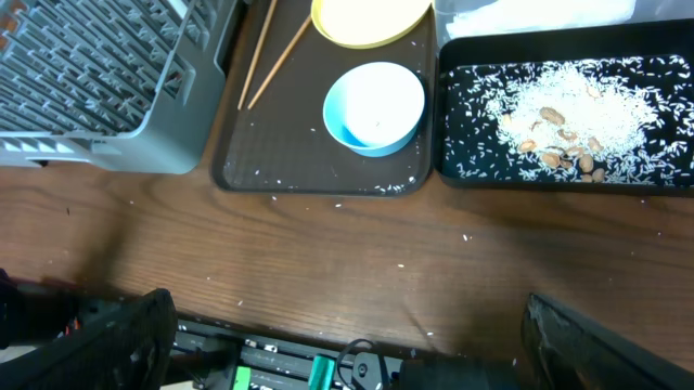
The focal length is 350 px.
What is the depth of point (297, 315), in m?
0.396
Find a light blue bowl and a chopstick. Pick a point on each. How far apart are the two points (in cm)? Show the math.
Light blue bowl: pixel (374, 99), depth ≈ 45.0 cm
Chopstick: pixel (305, 26), depth ≈ 55.2 cm
Gap across the image ≈ 17.4 cm
Depth gap = 55.2 − 45.0 = 10.2 cm
Distance = √(gap across the image² + depth gap²) = √(17.4² + 10.2²) = 20.2 cm
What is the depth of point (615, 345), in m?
0.065
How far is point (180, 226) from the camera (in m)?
0.487
